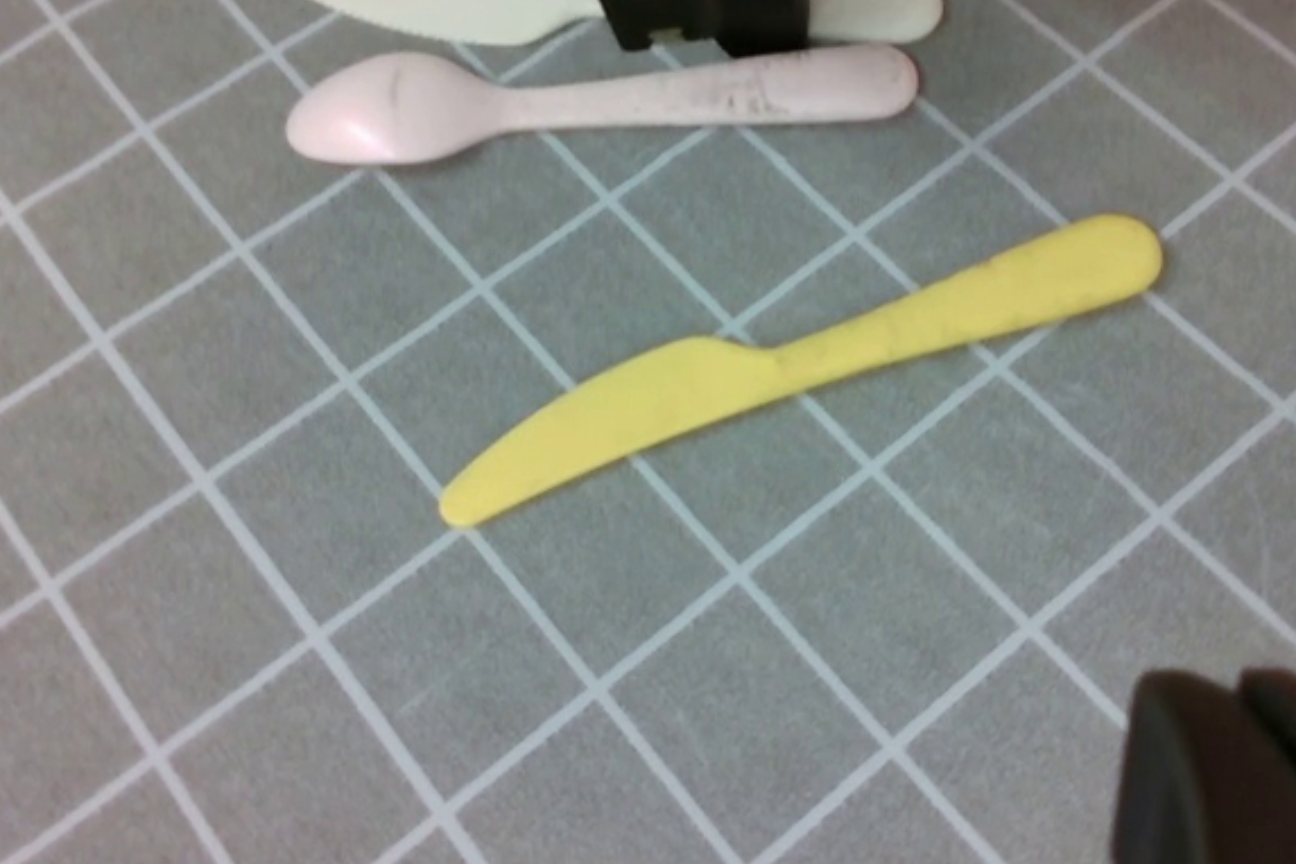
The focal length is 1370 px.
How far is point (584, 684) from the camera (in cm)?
29.5
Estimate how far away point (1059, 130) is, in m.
0.350
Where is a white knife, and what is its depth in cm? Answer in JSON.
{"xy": [858, 3], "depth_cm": 37.0}
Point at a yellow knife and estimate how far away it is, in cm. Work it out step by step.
Location: (688, 385)
Edges: (463, 471), (1151, 233)
Span in pixels = sqrt((1151 - 463)^2 + (471 - 233)^2) = 728 px
True span ≈ 17.2 cm
Distance from the camera = focal length * true span / span in pixels = 1370 * 17.2 / 728 = 32.4 cm
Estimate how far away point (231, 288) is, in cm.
34.4
